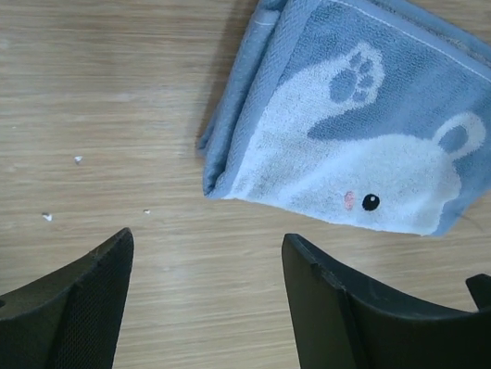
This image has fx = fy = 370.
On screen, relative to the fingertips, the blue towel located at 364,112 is higher.
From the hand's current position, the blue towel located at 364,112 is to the right.
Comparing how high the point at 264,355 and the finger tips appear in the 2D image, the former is lower.
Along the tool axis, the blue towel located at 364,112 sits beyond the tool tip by 9.6 centimeters.
